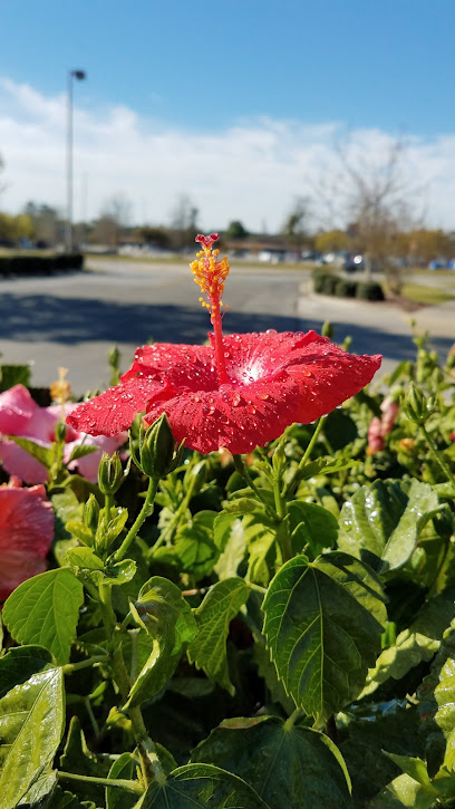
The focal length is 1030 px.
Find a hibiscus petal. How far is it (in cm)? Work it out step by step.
Pixel: (231, 415)
Endpoints: (147, 423), (294, 406)
Size in the image = √((294 - 147)² + (423 - 406)²) = 148 px
Physical size ≈ 6.0 cm
Depth = focal length × physical size / size in the image = 1030 × 6.0 / 148 = 41.8 cm
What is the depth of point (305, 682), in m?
0.398
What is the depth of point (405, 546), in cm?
45.6
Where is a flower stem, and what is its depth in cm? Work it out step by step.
Pixel: (124, 686)
Endpoints: (99, 586), (160, 785)
Size in the image = √((160 - 99)² + (785 - 586)²) = 208 px
Physical size ≈ 7.6 cm
Depth = focal length × physical size / size in the image = 1030 × 7.6 / 208 = 37.6 cm
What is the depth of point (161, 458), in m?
0.398
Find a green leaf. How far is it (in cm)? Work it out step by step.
Pixel: (322, 629)
Endpoints: (318, 719), (327, 554)
Size in the image = √((327 - 318)² + (719 - 554)²) = 165 px
Physical size ≈ 6.5 cm
Depth = focal length × physical size / size in the image = 1030 × 6.5 / 165 = 40.6 cm
